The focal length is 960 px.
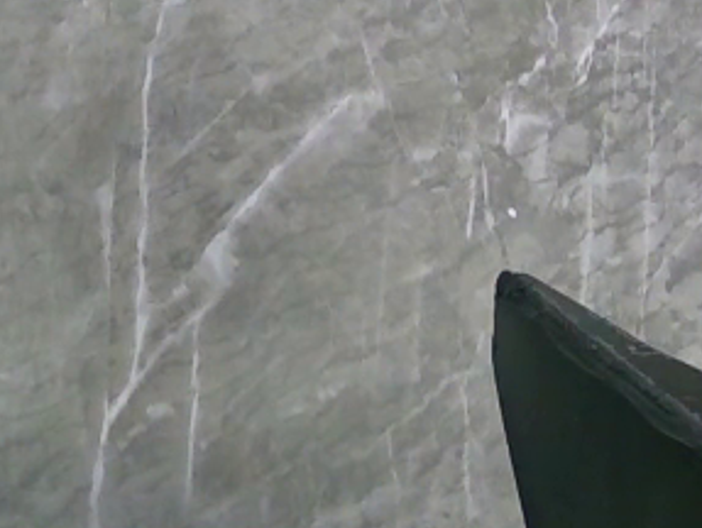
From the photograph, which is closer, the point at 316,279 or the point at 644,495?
the point at 644,495

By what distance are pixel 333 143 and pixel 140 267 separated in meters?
0.087

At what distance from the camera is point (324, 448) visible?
34.0 centimetres

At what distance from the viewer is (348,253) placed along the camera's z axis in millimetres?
353

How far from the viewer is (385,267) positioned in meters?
0.358

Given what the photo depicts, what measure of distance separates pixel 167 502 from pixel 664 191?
0.241 meters

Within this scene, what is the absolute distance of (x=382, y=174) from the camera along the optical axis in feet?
1.190

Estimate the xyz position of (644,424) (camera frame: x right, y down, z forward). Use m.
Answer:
(0.028, 0.015, 0.095)

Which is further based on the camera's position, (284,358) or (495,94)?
(495,94)

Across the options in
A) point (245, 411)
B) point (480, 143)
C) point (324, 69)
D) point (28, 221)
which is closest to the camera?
point (28, 221)

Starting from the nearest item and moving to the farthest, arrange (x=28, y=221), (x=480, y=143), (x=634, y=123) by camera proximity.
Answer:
(x=28, y=221) → (x=480, y=143) → (x=634, y=123)

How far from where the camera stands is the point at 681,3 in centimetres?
43.3

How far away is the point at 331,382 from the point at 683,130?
0.197m

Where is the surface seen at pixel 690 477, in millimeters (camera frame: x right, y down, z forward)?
(29, 18, 87)

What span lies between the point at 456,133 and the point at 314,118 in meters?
0.060

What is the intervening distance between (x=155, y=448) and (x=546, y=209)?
0.591 ft

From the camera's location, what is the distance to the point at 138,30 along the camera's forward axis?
330 millimetres

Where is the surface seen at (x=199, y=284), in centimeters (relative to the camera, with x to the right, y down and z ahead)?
(-5.2, 0.7, 32.9)

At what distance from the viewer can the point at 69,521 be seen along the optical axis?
0.303 metres

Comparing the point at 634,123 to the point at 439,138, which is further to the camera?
the point at 634,123

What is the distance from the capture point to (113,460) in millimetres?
311

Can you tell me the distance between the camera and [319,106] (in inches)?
14.00

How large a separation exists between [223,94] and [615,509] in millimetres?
263
